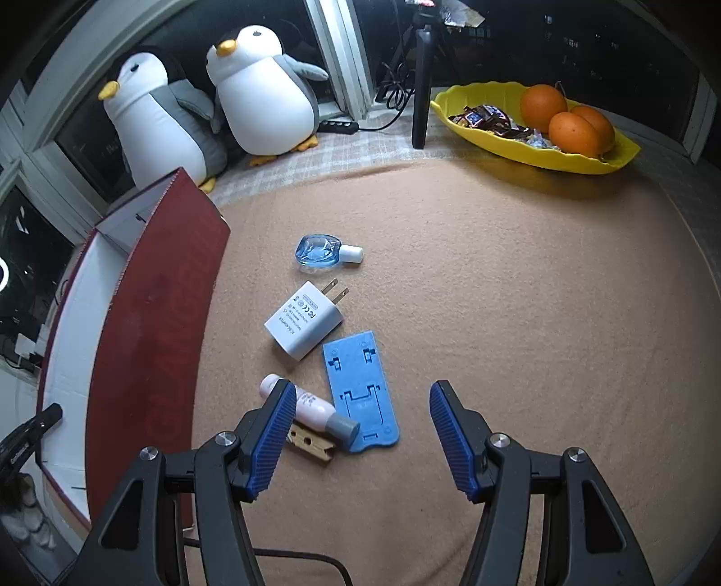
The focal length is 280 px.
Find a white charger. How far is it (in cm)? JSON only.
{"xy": [304, 320], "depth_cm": 18.8}
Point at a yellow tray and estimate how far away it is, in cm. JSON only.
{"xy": [504, 96], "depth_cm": 27.4}
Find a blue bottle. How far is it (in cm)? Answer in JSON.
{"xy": [319, 251], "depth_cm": 22.6}
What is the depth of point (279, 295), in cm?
23.0
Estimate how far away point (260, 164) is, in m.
0.346
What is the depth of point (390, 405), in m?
0.170
